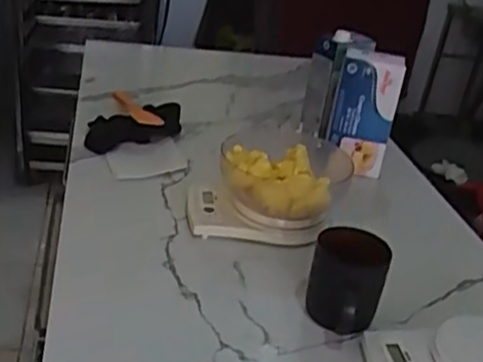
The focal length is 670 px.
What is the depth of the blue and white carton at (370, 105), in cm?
110.1
